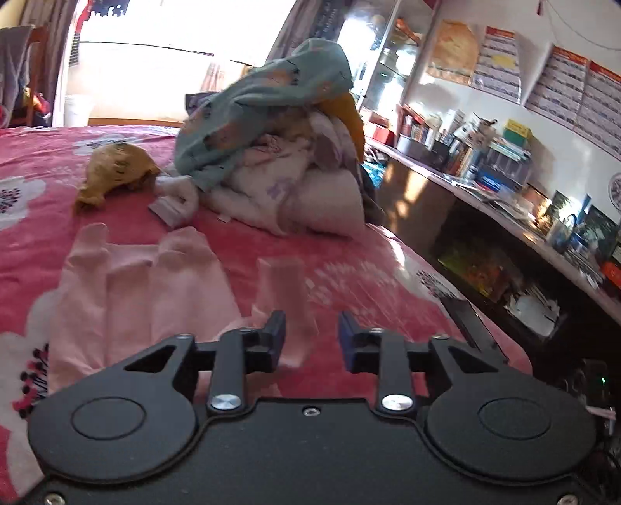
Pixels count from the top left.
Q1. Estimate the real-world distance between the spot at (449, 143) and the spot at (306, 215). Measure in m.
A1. 1.26 metres

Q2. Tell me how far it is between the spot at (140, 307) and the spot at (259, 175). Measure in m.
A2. 0.31 metres

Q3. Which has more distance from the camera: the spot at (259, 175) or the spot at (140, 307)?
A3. the spot at (259, 175)

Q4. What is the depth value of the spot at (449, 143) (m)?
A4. 1.36 metres

